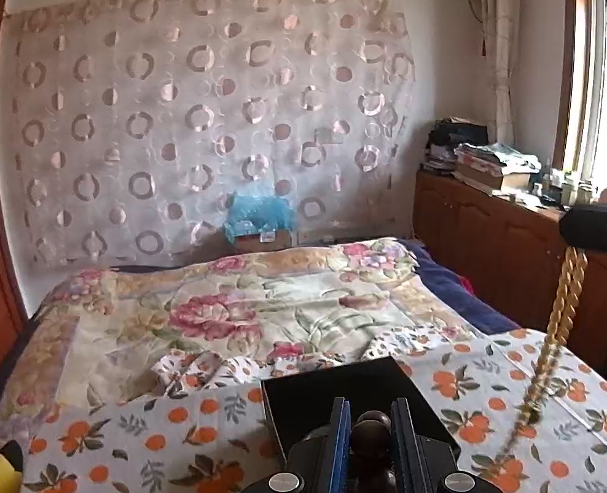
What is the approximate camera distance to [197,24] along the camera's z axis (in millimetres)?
1681

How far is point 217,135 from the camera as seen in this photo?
1932mm

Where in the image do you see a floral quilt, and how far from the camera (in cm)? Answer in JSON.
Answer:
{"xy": [249, 310], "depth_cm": 111.6}

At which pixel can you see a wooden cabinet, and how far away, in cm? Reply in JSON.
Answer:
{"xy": [495, 218], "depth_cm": 164.1}

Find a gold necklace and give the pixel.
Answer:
[556, 316]

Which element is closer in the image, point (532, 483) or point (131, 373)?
point (532, 483)

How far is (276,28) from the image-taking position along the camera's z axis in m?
1.795

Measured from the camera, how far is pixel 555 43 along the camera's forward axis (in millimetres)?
1515

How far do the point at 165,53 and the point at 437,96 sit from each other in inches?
62.41

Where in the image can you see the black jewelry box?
(329, 390)

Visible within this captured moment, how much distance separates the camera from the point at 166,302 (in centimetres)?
117.1

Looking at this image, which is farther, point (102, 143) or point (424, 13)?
point (424, 13)

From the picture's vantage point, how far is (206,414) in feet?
1.131

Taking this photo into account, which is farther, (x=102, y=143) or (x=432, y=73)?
(x=432, y=73)

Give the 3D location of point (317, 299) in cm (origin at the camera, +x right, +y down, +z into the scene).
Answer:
(4.4, 16.5, 116.1)

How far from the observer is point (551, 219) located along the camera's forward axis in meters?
1.314

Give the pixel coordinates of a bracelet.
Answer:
(372, 482)

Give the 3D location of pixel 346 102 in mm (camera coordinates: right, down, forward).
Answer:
(209, -814, 2013)

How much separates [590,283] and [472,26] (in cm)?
182.9

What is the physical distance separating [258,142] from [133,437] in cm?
185.8

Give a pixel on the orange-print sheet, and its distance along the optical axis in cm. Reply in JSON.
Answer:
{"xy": [139, 451], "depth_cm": 29.5}

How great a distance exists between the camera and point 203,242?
207.8 centimetres

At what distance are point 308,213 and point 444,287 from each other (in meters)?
1.101
